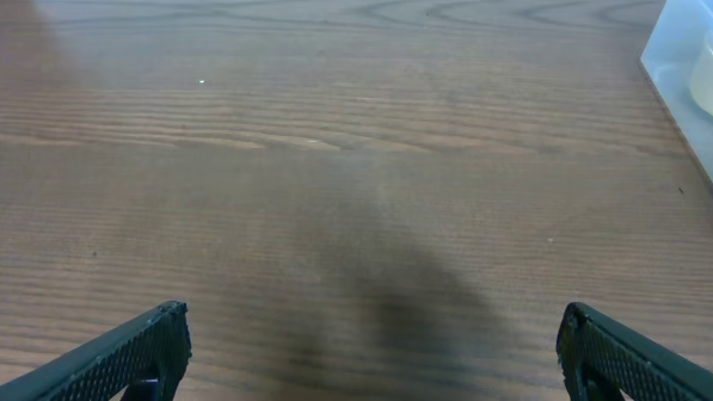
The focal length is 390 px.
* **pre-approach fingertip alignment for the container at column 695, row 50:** 11.0 in to the right; 1.3 in up
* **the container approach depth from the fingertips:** 10.8 in
